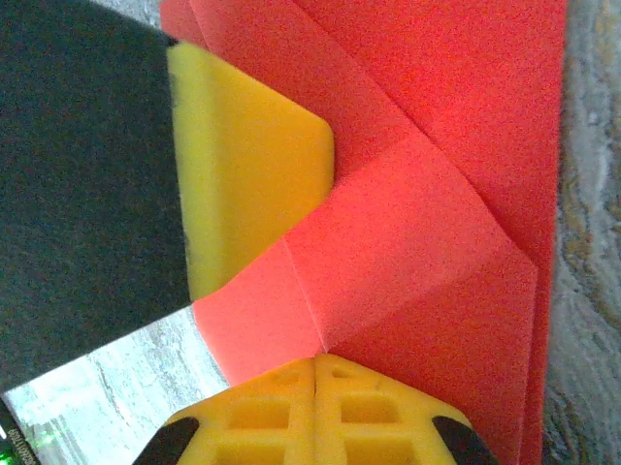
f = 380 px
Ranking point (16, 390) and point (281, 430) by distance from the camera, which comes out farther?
Point (16, 390)
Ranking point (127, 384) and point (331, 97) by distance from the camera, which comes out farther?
Point (127, 384)
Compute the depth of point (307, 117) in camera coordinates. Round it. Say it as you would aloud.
Three inches
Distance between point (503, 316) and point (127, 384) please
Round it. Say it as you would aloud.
Seven inches
